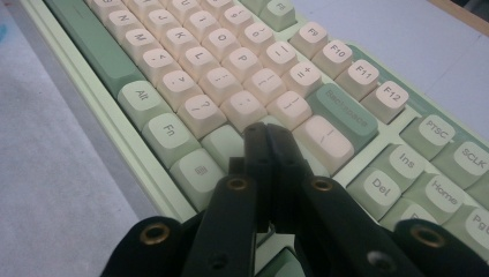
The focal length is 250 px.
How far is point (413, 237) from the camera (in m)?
0.056
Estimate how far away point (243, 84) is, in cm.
13.1
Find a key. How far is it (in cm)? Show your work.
Position in the image: (242, 106)
Edges: (229, 118), (257, 99)
Size in pixels = √((257 - 229)² + (118 - 99)²) = 34 px
Real size ≈ 1.7 cm
Depth = focal length × real size / size in pixels = 250 × 1.7 / 34 = 12.5 cm
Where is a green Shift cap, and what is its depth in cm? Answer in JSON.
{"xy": [223, 143], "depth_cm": 10.7}
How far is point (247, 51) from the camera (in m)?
0.137
